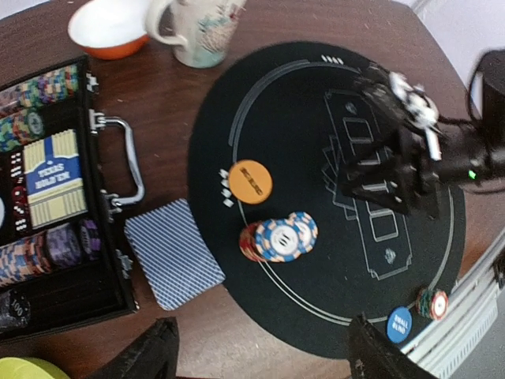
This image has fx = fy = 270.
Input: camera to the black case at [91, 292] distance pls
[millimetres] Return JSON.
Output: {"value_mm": 212}
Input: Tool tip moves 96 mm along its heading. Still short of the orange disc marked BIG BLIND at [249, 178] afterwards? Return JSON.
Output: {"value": true}
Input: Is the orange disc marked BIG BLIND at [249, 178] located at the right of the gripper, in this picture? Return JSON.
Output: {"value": false}
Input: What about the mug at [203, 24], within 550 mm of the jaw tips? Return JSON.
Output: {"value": true}
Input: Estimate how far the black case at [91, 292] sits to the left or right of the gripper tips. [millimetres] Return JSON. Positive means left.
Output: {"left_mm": 166}
